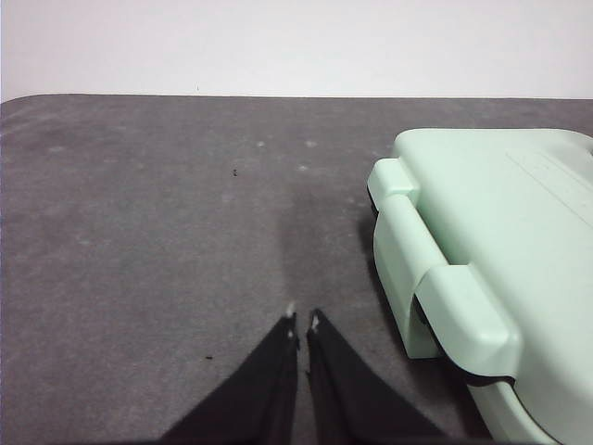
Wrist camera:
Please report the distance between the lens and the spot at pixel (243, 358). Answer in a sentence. The z-distance from the camera to the spot at pixel (243, 358) is 10.0 in.
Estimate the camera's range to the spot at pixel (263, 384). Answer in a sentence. From the viewpoint of this photo, the spot at pixel (263, 384) is 3.2 in away.
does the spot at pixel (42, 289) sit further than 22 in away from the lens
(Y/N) N
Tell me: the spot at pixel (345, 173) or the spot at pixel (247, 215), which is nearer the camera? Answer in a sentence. Between the spot at pixel (345, 173) and the spot at pixel (247, 215), the one more in the foreground is the spot at pixel (247, 215).
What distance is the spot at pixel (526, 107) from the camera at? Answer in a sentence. The image puts the spot at pixel (526, 107) at a depth of 27.0 in.
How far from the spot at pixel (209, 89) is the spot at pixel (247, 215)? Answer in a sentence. Measured point to point, the spot at pixel (247, 215) and the spot at pixel (209, 89) are 14.6 in apart.
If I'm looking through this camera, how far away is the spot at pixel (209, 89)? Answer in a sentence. The distance from the camera to the spot at pixel (209, 89) is 26.7 in.
